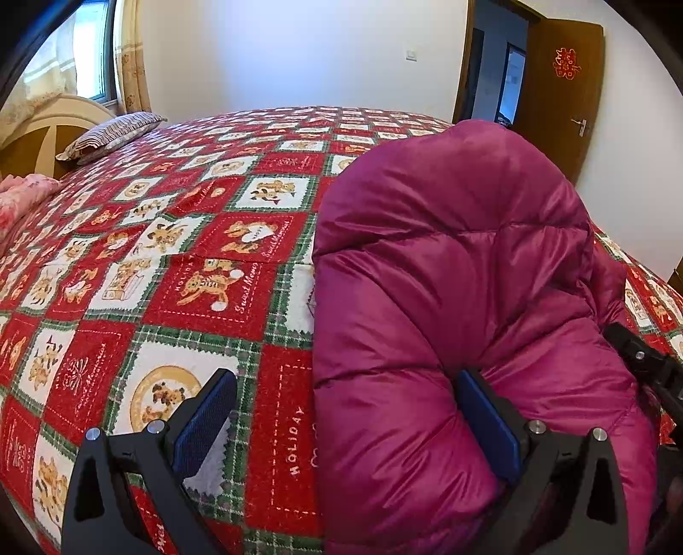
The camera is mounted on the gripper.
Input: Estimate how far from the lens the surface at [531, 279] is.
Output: The surface at [531, 279] sits about 97 millimeters away.
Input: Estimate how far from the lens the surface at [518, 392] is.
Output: The surface at [518, 392] sits about 90 millimeters away.
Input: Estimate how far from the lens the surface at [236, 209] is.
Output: The surface at [236, 209] sits about 252 millimeters away.
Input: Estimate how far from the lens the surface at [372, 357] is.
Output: The surface at [372, 357] sits about 94 millimeters away.
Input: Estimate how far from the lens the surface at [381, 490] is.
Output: The surface at [381, 490] sits about 65 millimeters away.
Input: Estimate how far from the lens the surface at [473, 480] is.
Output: The surface at [473, 480] sits about 60 millimeters away.
